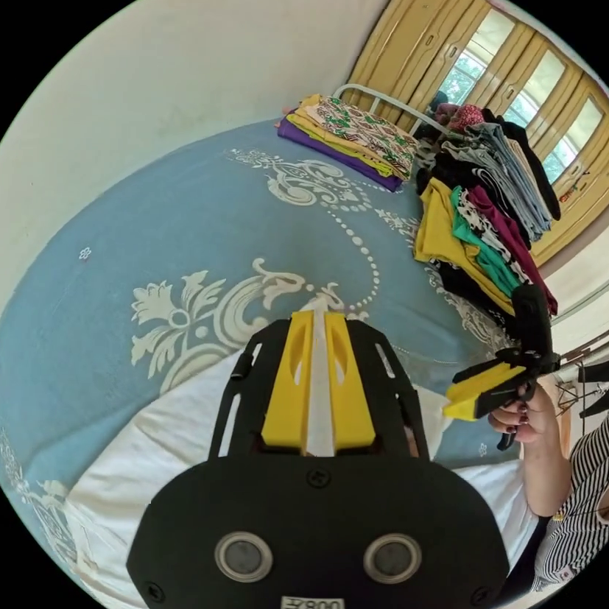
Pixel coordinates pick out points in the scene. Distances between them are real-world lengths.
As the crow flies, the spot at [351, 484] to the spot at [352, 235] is 47 cm.
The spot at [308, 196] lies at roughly 49 cm from the camera.
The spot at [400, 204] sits 61 cm from the camera.
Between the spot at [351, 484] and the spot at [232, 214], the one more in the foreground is the spot at [351, 484].
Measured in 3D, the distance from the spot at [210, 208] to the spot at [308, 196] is 24 cm.
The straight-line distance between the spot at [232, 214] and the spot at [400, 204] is 54 cm.
